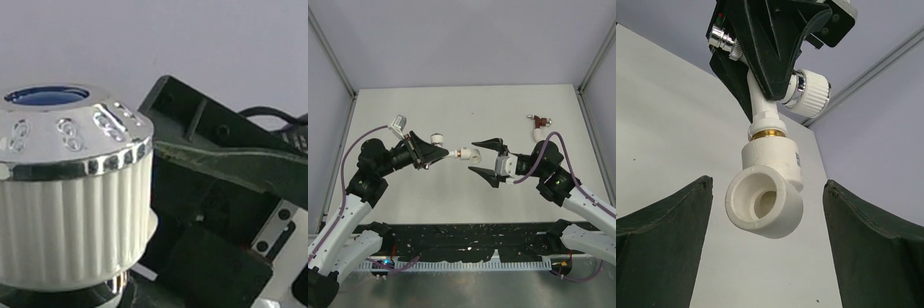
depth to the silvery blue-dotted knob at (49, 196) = 89 mm
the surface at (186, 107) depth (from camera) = 273 mm
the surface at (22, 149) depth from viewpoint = 88 mm
